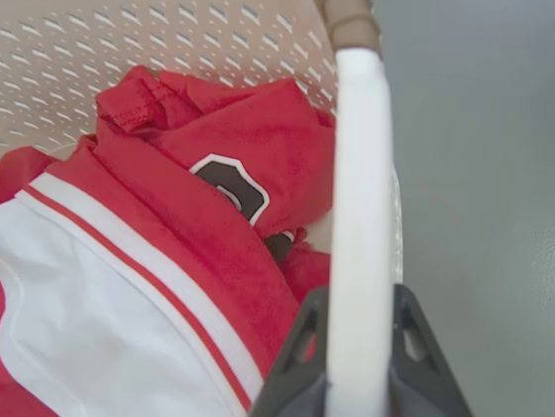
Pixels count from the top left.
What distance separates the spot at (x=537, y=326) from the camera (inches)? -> 8.5 in
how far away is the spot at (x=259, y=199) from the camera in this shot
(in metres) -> 0.222 m
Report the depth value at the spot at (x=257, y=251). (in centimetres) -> 20.6 cm
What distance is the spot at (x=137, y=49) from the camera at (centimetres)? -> 21.4 cm
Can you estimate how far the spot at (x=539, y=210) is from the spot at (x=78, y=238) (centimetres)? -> 20.9 cm
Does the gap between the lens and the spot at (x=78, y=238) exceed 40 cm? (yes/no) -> no
